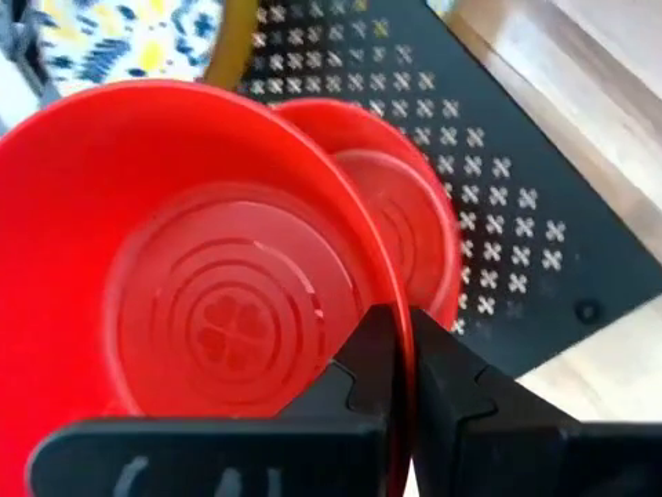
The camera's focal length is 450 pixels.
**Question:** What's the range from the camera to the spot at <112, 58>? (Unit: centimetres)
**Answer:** 23.7 centimetres.

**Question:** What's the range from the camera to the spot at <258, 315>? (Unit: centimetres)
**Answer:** 13.7 centimetres.

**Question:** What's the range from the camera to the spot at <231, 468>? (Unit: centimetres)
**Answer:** 3.6 centimetres.

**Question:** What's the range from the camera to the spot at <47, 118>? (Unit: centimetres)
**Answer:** 11.5 centimetres.

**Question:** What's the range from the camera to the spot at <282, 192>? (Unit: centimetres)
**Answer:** 13.0 centimetres.

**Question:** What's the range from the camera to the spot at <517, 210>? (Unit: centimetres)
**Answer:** 17.6 centimetres.

